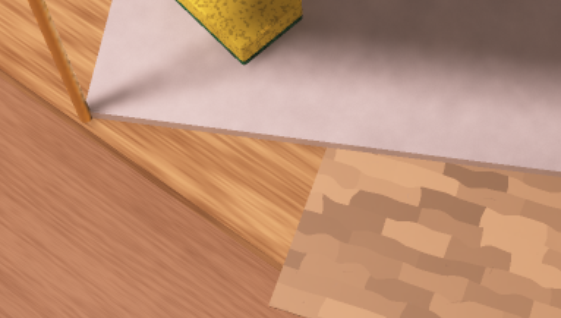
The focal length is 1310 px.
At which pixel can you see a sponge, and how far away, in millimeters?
[233, 0], 1127 millimeters

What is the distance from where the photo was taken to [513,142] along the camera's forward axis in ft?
3.58

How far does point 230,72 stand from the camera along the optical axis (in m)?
1.13

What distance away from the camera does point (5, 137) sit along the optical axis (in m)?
1.82

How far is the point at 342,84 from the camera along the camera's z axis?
3.686ft

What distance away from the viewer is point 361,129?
110.5cm

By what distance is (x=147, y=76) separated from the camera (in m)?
1.14
